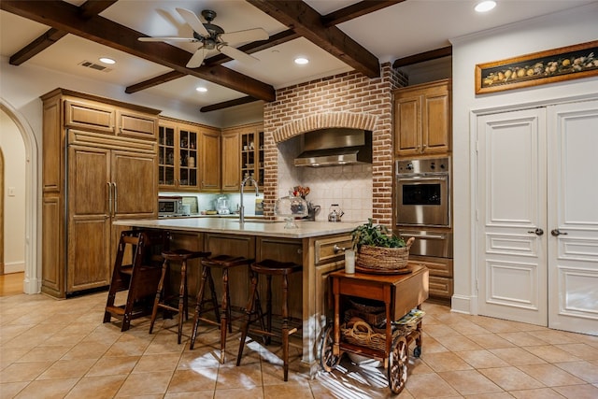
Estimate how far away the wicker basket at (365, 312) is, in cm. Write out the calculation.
Endpoints: (345, 310), (385, 316)
True span ≈ 27.6 cm
Span in the image = √((385 − 345)² + (316 − 310)²) = 40 px
Focal length ≈ 360 px
Depth = focal length × true span / span in the image = 360 × 27.6 / 40 = 248.4 cm
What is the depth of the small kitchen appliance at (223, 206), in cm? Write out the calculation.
Endpoints: (223, 195), (223, 215)
True span ≈ 36.7 cm
Span in the image = 215 − 195 = 20 px
Depth = focal length × true span / span in the image = 360 × 36.7 / 20 = 660.6 cm
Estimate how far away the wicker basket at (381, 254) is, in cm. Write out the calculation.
Endpoints: (355, 262), (409, 252)
True span ≈ 37.1 cm
Span in the image = √((409 − 355)² + (262 − 252)²) = 55 px
Depth = focal length × true span / span in the image = 360 × 37.1 / 55 = 242.8 cm
